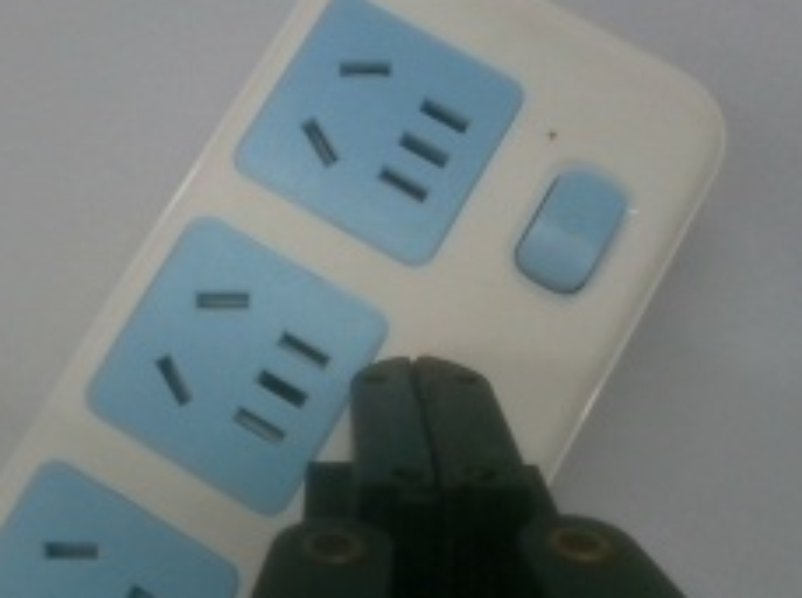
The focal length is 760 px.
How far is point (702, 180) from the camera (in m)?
0.113
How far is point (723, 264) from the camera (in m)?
0.142
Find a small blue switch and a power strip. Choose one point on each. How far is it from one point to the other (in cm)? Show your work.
Small blue switch: at (579, 211), depth: about 11.1 cm
Power strip: at (436, 201), depth: about 11.3 cm
Difference in the image plane: about 2.1 cm
Depth difference = 11.3 - 11.1 = 0.2 cm
Distance = sqrt(difference in the image plane^2 + depth difference^2) = sqrt(2.1^2 + 0.2^2) = 2.1 cm
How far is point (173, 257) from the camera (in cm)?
11.3
